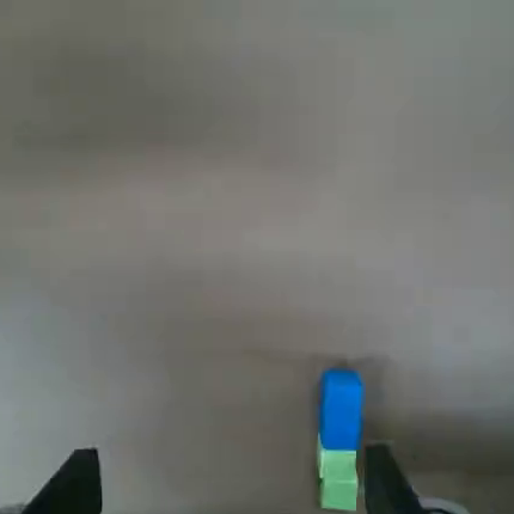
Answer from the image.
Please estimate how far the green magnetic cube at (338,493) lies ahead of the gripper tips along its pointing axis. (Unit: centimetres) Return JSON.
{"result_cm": 9.4}
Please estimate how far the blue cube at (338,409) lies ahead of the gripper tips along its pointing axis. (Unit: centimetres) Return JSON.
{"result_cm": 8.3}
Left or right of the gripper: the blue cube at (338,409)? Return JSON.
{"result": "right"}
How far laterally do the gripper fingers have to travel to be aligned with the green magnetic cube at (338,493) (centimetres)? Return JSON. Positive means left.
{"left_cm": -5.1}
